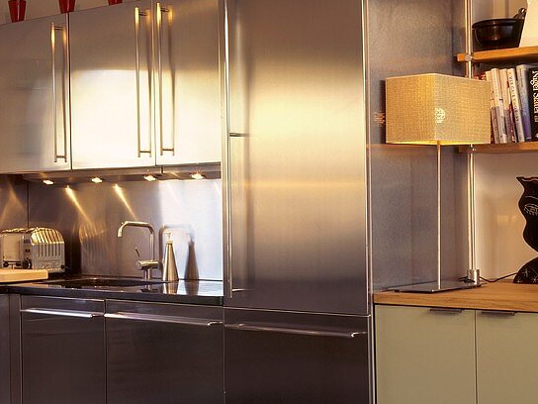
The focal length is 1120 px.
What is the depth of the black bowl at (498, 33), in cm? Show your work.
Edge pixels: (472, 35), (521, 32)
Real span ~ 18.0 cm
Apparent span = sqrt((521 - 472)**2 + (35 - 32)**2) = 49 px
Distance from the camera = focal length * real span / apparent span = 1120 * 18.0 / 49 = 411.4 cm
